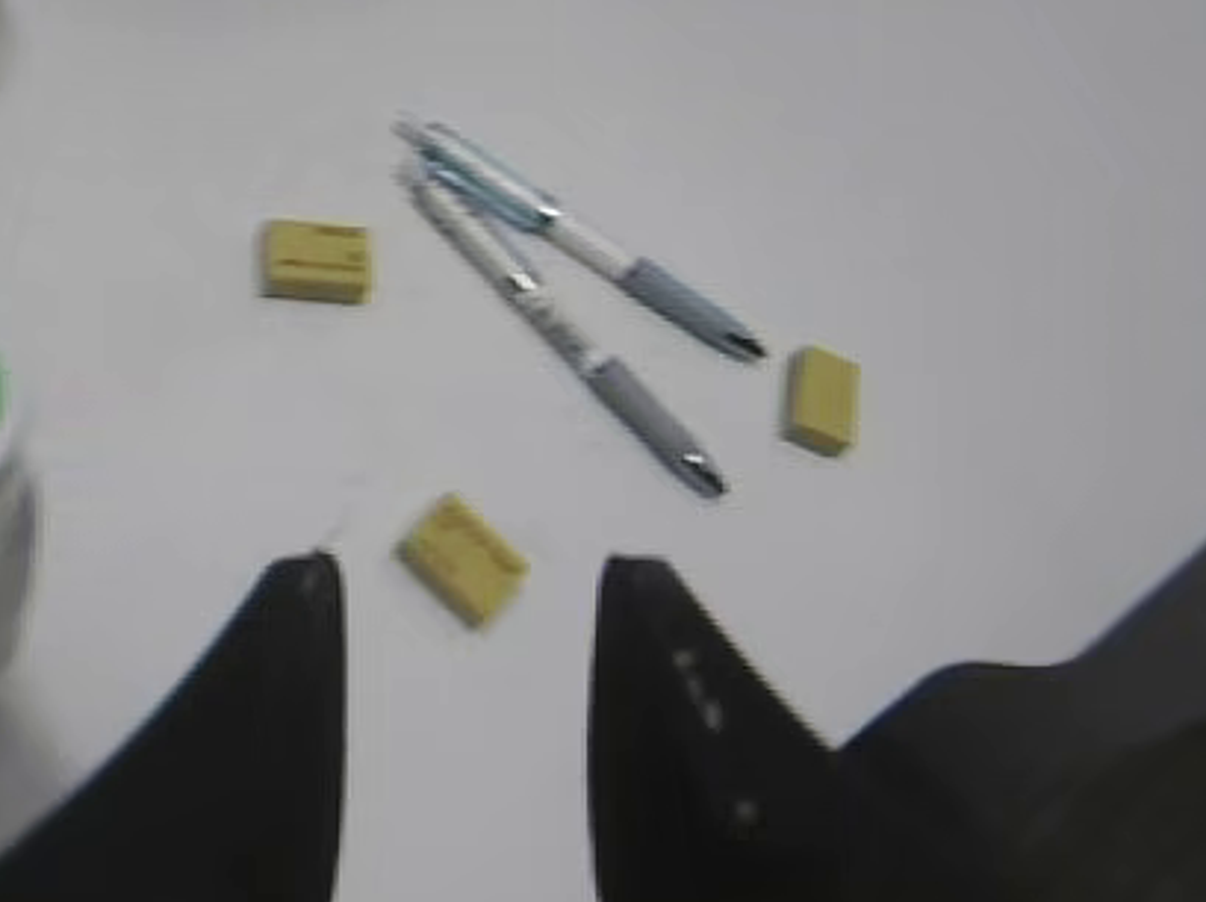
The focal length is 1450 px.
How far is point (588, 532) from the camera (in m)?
0.425
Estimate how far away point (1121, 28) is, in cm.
67.3
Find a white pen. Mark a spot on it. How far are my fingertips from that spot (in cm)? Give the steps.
Where the fingertips would meet: at (470, 701), depth ~ 12.0 cm
White pen: at (608, 378), depth ~ 45.1 cm
Ahead = object depth - fingertip depth = 45.1 - 12.0 = 33.1 cm
Right of the fingertips ~ 5.1 cm
Down from the fingertips ~ -0.2 cm
Straight-line distance = sqrt(ahead**2 + right**2 + down**2) = sqrt(33.1**2 + 5.1**2 + (-0.2)**2) = 33.5 cm
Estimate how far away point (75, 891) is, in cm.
7.2
